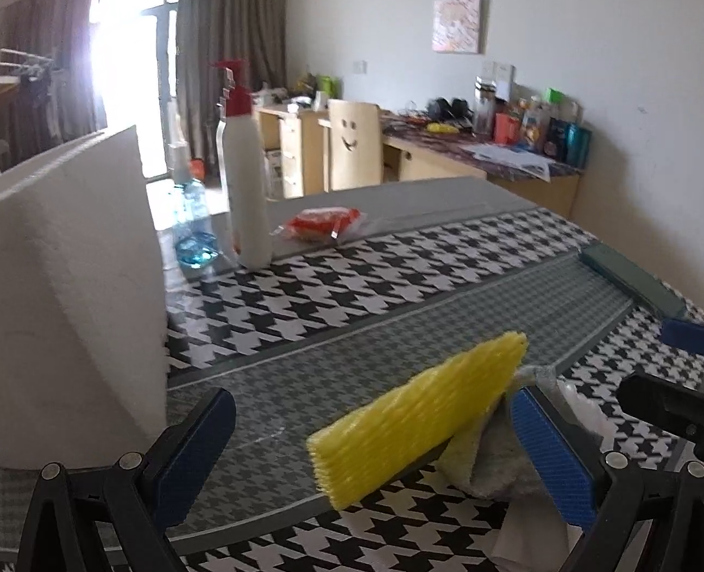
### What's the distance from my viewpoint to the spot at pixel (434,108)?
46.9 in

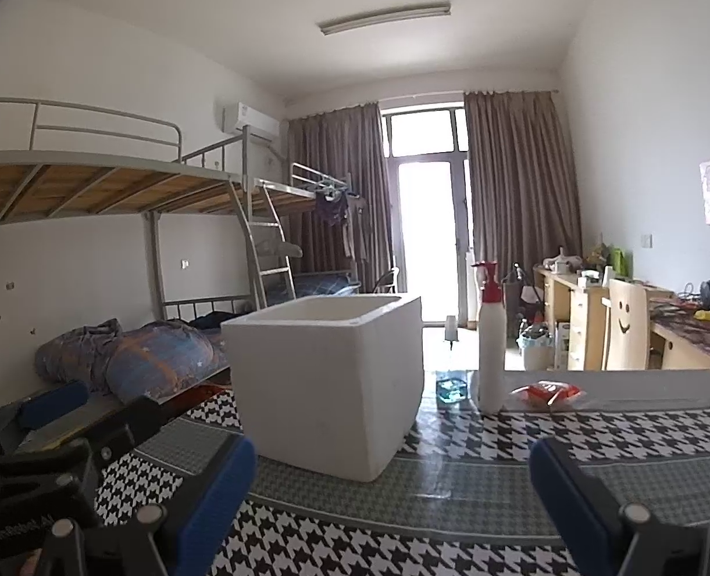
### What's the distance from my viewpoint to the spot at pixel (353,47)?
122.9 in

